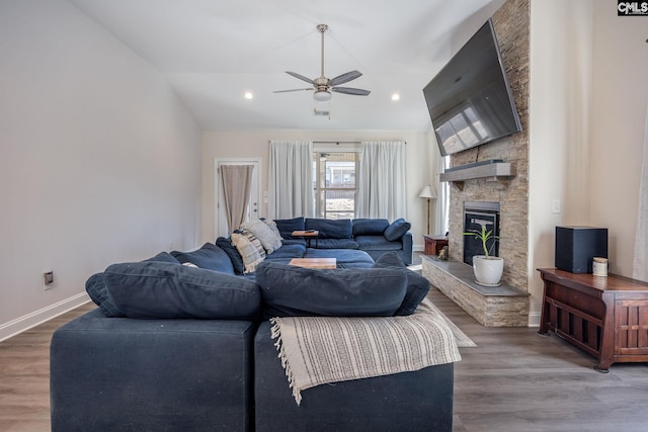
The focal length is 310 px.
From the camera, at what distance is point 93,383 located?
122 cm

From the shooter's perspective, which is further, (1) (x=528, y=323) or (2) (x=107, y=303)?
(1) (x=528, y=323)

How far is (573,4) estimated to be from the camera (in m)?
2.77

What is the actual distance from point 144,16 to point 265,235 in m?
2.98

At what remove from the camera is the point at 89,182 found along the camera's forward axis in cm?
356

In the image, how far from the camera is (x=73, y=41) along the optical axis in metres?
3.27

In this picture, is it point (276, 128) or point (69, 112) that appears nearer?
point (69, 112)

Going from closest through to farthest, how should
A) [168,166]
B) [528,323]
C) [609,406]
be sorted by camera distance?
[609,406], [528,323], [168,166]

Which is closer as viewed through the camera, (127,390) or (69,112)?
(127,390)

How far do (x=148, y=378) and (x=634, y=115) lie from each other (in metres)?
3.67

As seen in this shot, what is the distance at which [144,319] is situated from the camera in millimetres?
1316

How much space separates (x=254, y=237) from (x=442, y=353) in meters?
3.16

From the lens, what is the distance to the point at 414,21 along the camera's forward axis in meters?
3.58

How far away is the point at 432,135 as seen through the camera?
6.80 m

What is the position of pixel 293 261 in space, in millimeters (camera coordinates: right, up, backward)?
(-344, -508, -3459)

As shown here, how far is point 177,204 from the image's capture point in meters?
5.79

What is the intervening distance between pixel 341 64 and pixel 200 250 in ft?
11.2

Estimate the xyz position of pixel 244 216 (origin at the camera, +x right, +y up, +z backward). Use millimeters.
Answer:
(-1783, 0, -6957)

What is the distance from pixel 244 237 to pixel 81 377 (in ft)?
8.11

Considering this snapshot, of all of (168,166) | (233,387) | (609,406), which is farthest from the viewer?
(168,166)

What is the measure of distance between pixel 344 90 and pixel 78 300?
394cm

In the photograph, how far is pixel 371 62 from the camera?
4637mm

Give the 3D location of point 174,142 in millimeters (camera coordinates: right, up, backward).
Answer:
(-2717, 1344, -5641)
